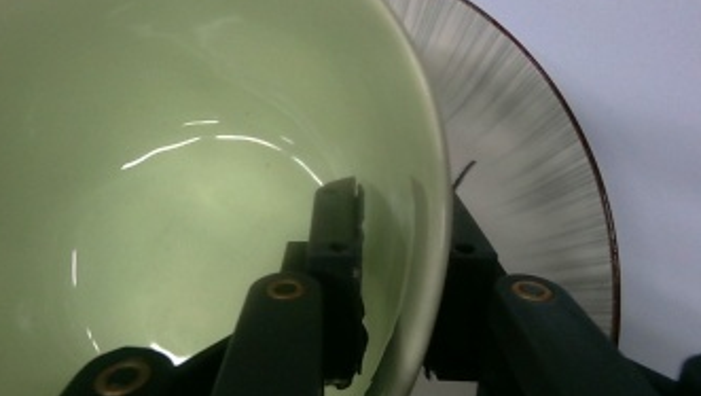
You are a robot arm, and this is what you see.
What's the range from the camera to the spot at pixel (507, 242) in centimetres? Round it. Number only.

12

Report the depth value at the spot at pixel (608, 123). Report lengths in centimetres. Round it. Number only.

15

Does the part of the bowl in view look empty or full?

It looks empty.

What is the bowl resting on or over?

The bowl is over a grey and white streaked plate with a dark rim.

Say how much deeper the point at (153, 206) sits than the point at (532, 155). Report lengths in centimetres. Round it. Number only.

5

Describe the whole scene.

A black robot gripper has its fingers on either side of the rim of a shiny light green bowl. Beneath the bowl is a plate with grey streaks and a dark brown edge, set on a pale, plain surface.

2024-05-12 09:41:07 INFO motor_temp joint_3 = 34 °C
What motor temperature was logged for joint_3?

34 °C

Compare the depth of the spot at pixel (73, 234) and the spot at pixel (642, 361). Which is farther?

spot at pixel (73, 234)

